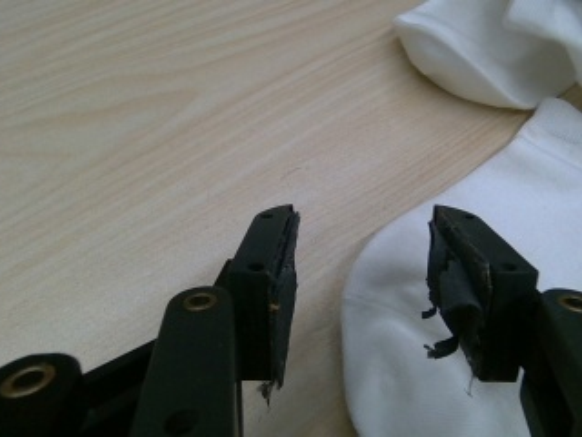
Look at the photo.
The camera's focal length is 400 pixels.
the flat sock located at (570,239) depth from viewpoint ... 138 mm.
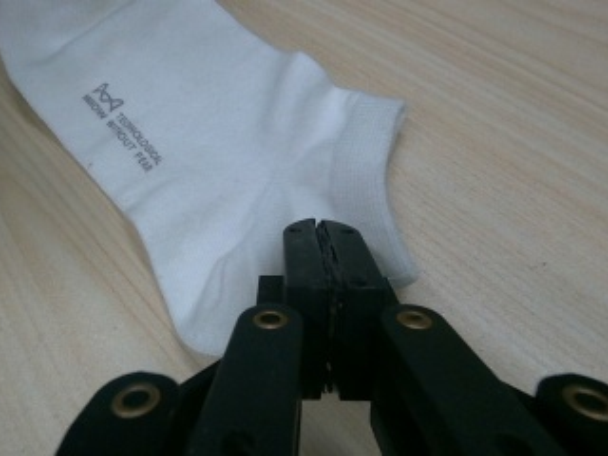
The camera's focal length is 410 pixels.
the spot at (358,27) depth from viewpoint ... 159 mm.
